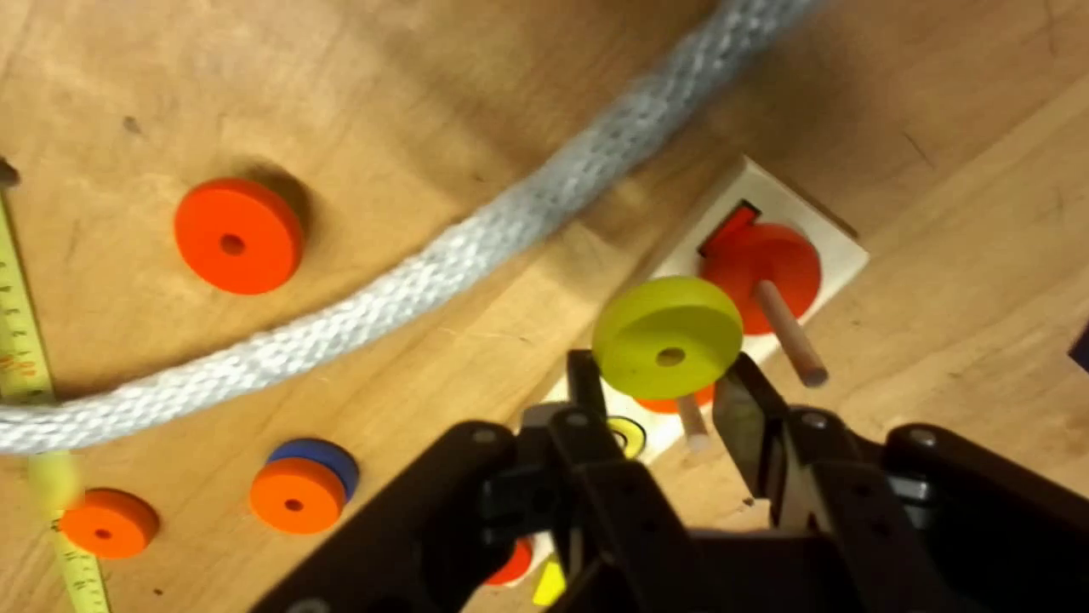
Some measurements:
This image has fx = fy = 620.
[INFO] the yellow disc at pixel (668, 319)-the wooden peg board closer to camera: The yellow disc.
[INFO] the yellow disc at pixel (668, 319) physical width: 3.6 centimeters.
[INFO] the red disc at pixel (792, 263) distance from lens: 19.1 centimeters.
